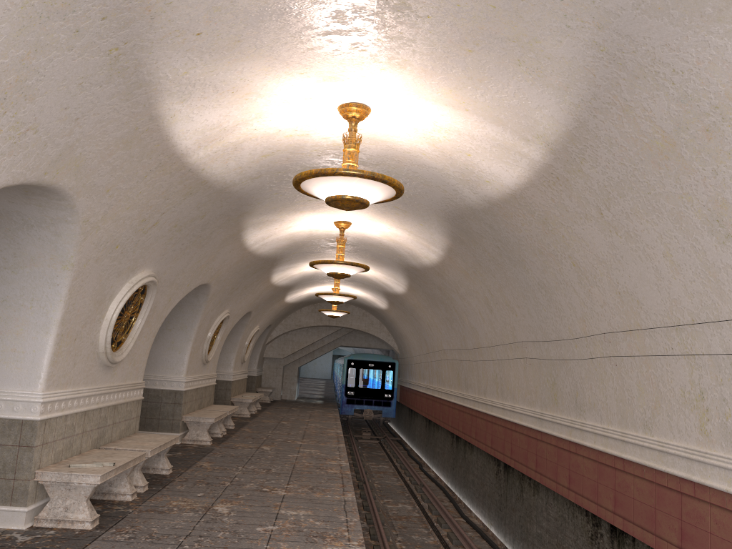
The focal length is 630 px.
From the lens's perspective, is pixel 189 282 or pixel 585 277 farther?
pixel 189 282

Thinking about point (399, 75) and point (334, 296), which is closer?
point (399, 75)

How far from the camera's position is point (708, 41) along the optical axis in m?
3.24

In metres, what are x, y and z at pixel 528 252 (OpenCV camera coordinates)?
(1.87, -0.25, 7.28)

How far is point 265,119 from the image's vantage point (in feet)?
19.2

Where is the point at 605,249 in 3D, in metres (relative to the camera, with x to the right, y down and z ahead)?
(2.14, -0.22, 5.67)

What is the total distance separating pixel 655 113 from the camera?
12.9 feet

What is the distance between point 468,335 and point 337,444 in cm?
364

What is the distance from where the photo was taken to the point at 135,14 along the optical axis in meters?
3.71

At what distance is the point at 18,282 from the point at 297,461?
608cm

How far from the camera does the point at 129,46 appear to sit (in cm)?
396

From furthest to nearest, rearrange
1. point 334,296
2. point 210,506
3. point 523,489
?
point 334,296
point 523,489
point 210,506

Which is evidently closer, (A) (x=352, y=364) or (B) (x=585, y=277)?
(B) (x=585, y=277)

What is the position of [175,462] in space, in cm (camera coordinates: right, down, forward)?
(-293, 289, 974)

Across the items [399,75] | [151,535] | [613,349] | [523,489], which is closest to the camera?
[399,75]

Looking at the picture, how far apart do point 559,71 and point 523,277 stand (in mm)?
4006

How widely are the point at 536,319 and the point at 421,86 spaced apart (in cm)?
409

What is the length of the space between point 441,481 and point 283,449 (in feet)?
16.9

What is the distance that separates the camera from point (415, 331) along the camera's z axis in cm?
1849

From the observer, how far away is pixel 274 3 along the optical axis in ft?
13.3

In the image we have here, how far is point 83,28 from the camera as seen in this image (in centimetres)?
359

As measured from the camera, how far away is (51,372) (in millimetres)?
6079

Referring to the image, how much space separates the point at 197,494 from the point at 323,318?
56.0 ft
